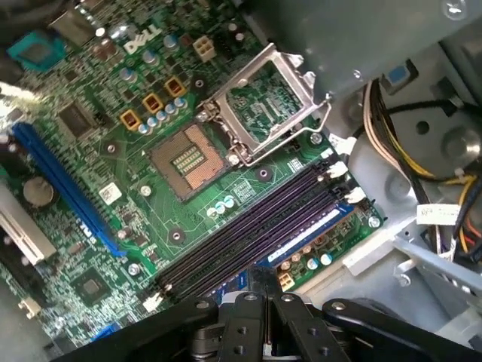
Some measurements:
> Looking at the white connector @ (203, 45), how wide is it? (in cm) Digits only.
1.1
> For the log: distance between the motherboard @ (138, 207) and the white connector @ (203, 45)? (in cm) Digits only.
11.6
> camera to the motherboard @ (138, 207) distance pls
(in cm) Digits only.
20.8
